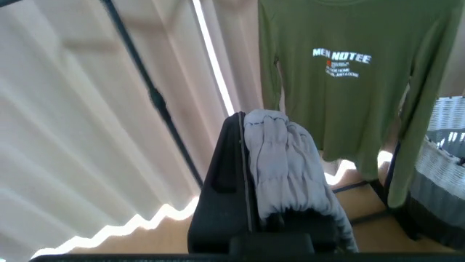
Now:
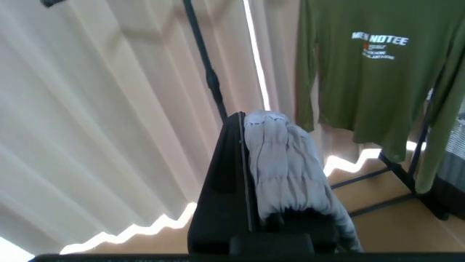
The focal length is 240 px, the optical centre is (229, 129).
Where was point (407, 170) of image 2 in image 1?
[385, 185]
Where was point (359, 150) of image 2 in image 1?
[337, 163]
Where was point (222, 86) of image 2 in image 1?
[186, 97]
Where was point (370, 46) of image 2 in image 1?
[332, 64]
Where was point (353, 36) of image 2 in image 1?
[314, 53]
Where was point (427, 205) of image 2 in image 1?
[400, 224]
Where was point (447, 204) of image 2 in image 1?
[420, 225]
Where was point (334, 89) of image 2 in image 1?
[300, 105]
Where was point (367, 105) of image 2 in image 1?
[331, 125]
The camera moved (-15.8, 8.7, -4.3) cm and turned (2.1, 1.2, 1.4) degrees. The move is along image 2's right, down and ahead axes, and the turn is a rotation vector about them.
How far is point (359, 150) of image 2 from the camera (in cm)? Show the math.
Match in image 1: (337, 163)
Lens distortion: small
With the camera's turn undone = (337, 163) rotated by (-2.1, -1.2, -1.4) degrees = (333, 169)
Parallax in x = 333 − 359 = -26 px
Pixels from centre = 333 − 229 = 104 px
Depth = (focal length × move right − pixels from centre × move ahead) ÷ parallax = (240 × (-15.8) − 104 × (-4.3)) ÷ (-26) = (-3792 − (-447.2)) ÷ (-26) = -3344.8 ÷ (-26) = 128.6 cm
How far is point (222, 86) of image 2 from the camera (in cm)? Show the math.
Match in image 1: (186, 97)
Lens distortion: small
With the camera's turn undone = (186, 97) rotated by (-2.1, -1.2, -1.4) degrees = (180, 107)
Parallax in x = 180 − 222 = -42 px
Pixels from centre = 180 − 229 = -49 px
Depth = (focal length × move right − pixels from centre × move ahead) ÷ parallax = (240 × (-15.8) − (-49) × (-4.3)) ÷ (-42) = (-3792 − 210.7) ÷ (-42) = -4002.7 ÷ (-42) = 95.3 cm
